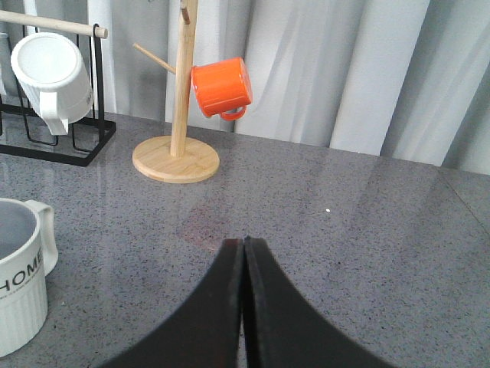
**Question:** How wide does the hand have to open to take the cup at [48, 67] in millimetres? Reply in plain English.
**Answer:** I'd say 76 mm.

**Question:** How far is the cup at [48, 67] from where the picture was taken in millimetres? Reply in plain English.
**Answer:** I'd estimate 451 mm.

